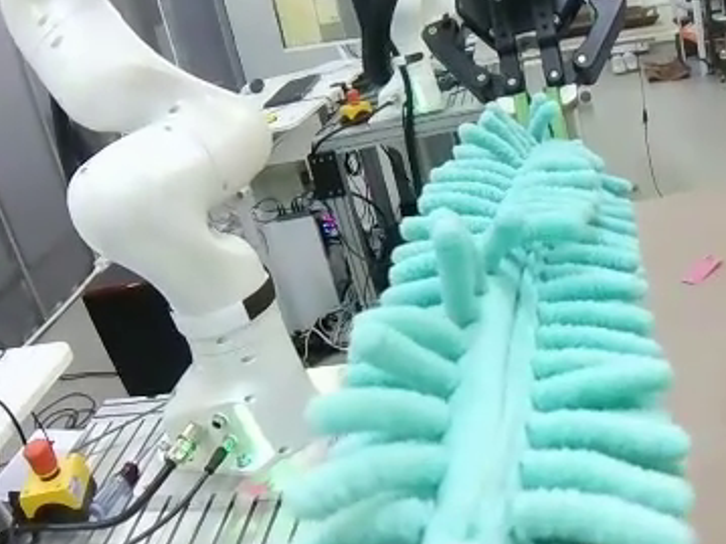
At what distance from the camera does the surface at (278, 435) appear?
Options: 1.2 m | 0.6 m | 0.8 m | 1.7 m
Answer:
0.8 m
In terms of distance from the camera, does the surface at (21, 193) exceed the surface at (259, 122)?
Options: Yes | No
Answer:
Yes
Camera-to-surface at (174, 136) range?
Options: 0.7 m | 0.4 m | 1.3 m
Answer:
0.7 m
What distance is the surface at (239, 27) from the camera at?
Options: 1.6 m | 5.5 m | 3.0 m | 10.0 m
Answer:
5.5 m
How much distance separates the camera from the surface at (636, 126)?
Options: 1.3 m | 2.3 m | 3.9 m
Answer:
3.9 m
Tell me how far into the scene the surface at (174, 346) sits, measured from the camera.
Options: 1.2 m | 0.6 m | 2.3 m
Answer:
2.3 m
